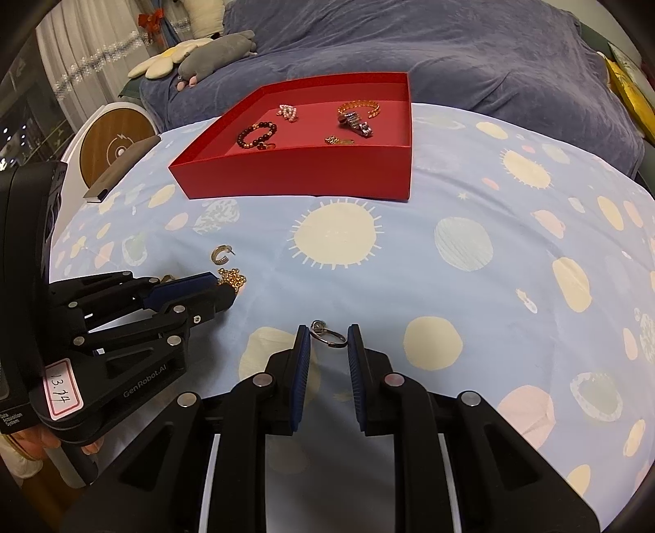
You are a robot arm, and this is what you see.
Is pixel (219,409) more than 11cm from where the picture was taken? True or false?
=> False
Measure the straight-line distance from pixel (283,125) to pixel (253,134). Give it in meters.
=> About 0.045m apart.
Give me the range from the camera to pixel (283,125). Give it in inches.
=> About 12.5in from the camera.
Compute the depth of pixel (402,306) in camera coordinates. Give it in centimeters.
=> It's about 14.5cm away.
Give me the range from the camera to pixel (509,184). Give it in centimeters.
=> 18.8cm or so.
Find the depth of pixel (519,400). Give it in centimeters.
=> Maybe 9.7cm.
